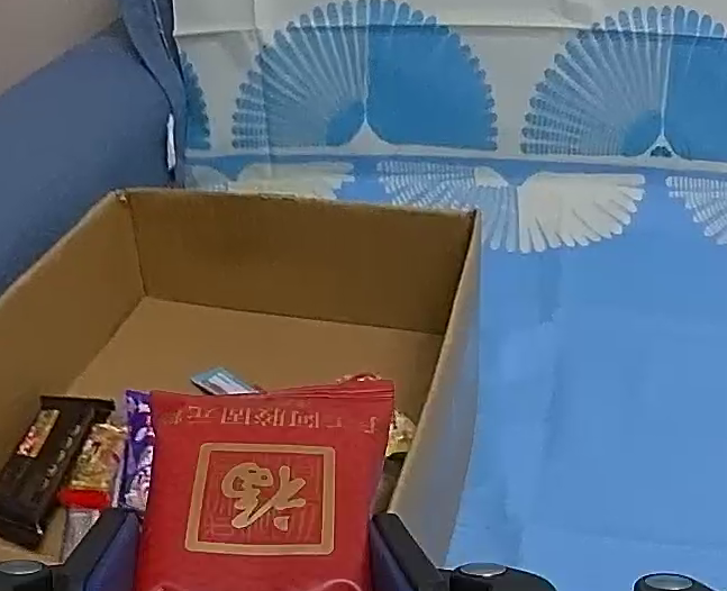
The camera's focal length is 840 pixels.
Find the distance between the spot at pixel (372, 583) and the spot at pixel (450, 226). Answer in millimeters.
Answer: about 454 millimeters
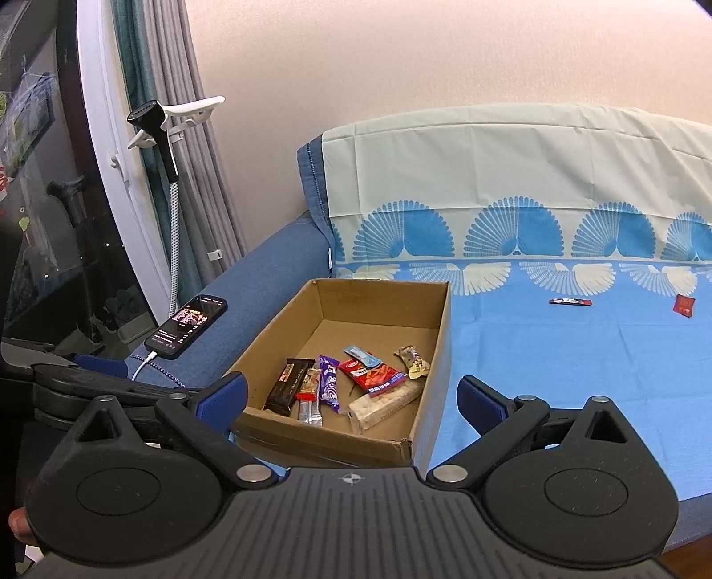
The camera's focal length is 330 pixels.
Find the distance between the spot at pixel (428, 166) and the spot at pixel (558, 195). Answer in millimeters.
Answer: about 347 millimeters
